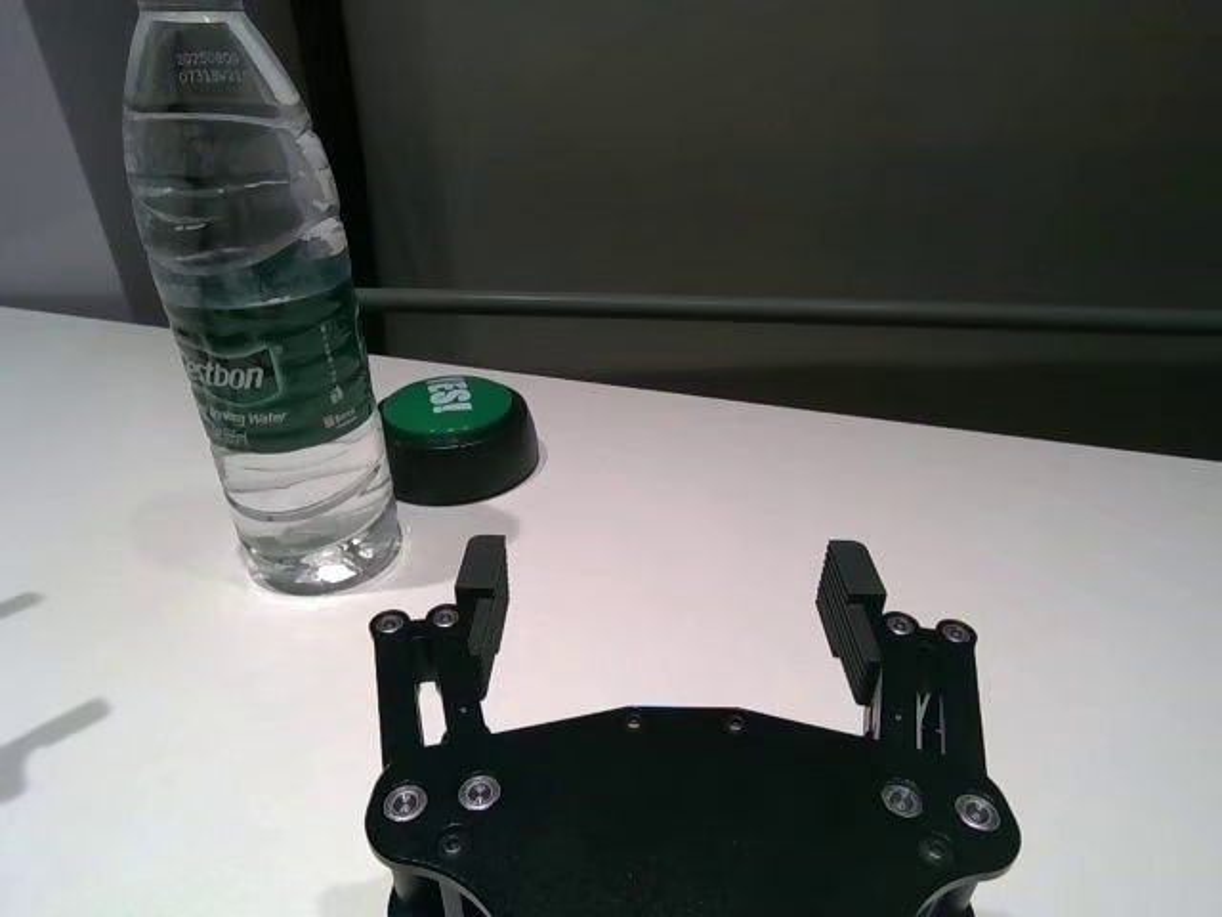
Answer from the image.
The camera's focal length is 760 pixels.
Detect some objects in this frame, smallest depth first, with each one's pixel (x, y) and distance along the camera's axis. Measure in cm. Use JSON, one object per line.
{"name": "clear plastic water bottle", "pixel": [235, 197], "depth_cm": 21.5}
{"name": "green and black button", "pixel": [449, 440], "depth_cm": 33.7}

